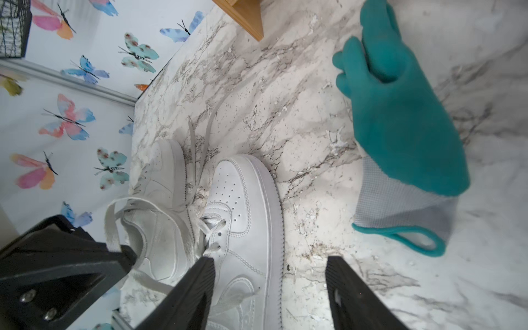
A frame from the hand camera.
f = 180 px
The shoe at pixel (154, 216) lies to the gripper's left.
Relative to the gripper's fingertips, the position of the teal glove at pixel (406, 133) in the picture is higher.
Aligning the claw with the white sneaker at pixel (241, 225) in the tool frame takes 3 cm to the left and 7 cm down.
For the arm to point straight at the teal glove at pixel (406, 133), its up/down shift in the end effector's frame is 4 cm up.
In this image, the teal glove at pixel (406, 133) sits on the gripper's right.
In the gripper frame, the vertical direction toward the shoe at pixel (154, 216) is down.
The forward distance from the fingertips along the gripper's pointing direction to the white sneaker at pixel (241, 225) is 10 cm.
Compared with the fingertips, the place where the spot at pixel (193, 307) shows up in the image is lower.
